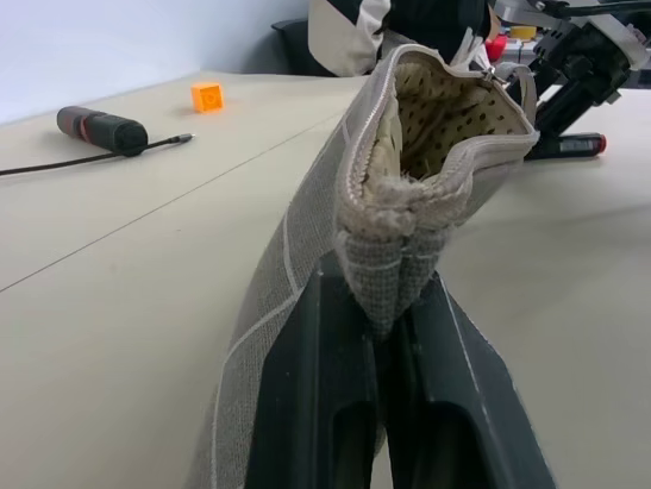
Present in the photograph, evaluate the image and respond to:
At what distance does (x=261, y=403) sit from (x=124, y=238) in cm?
26.0

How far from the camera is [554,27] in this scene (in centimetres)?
30.7

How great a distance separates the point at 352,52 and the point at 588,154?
1.681 feet

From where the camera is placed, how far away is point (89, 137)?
0.449 m

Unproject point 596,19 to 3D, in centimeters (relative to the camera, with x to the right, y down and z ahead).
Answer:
(17.2, -14.3, 28.8)

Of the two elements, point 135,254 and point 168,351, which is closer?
point 168,351

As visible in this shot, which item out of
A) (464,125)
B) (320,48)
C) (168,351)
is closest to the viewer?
(464,125)

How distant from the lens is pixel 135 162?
424 mm

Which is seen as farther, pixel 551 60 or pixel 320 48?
pixel 320 48

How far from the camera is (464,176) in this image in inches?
2.60

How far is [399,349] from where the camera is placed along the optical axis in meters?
0.064

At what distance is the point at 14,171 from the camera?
406 mm

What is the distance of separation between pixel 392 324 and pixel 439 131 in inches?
3.37

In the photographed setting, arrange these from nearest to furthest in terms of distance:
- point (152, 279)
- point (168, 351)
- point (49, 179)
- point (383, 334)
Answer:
point (383, 334) < point (168, 351) < point (152, 279) < point (49, 179)

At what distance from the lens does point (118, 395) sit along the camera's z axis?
0.568ft

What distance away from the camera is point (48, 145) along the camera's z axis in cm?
49.0

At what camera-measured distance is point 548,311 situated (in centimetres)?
20.2

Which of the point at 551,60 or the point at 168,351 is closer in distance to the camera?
the point at 168,351

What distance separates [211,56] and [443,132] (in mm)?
857

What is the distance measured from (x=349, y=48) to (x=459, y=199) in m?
0.776

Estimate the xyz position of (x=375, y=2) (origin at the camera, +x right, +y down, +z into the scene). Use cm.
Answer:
(8.2, -40.1, 76.0)

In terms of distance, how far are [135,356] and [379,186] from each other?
16.3cm

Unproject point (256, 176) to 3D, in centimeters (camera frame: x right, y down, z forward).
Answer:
(-5.6, -5.5, 37.5)
